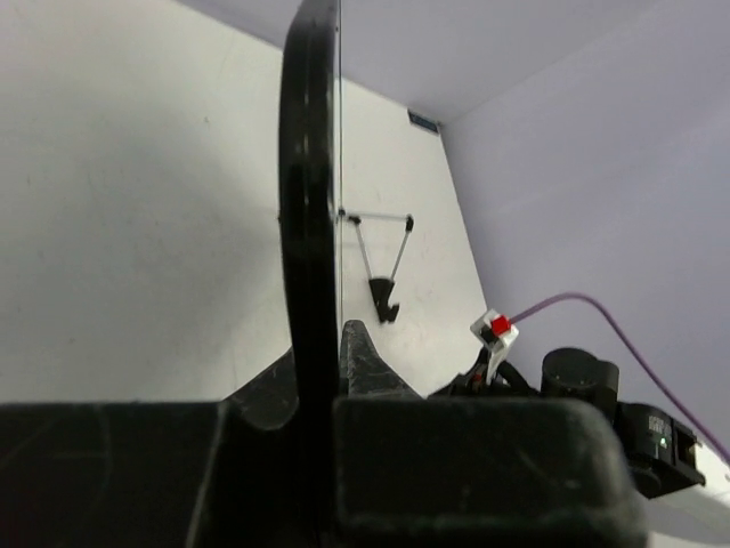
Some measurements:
- real distance the surface at <535, 163> to the surface at <632, 209>: 20.7 centimeters.
- the surface at <649, 191> range from camera: 78.7 centimeters.
- the surface at <67, 160> depth (from camera): 42.9 centimeters.
- the surface at <67, 160> ↔ the surface at <690, 516> distance: 74.7 centimeters.
- depth at the surface at <690, 516>: 48.4 centimeters.
- camera-to-surface at <541, 183> distance: 91.2 centimeters.
